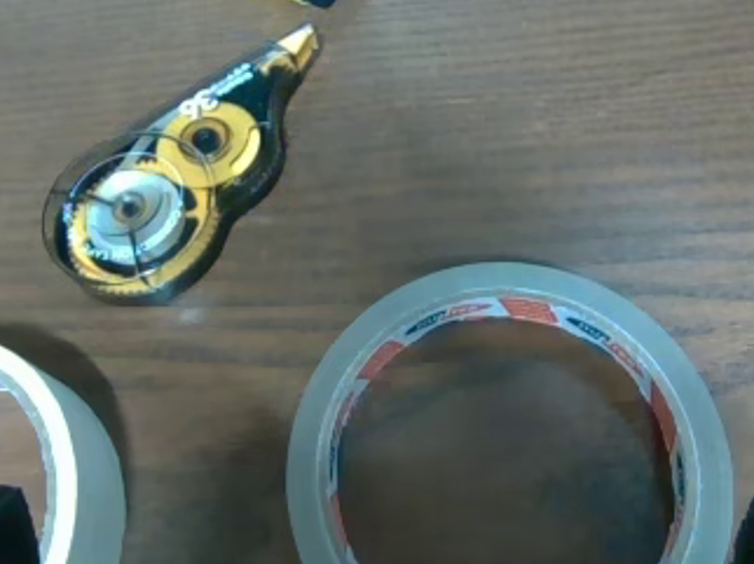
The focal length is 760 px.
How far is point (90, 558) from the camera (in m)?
0.161
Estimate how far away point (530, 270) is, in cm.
18.1
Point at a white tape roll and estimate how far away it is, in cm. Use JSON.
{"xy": [495, 291], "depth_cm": 18.0}
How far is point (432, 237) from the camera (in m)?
0.202
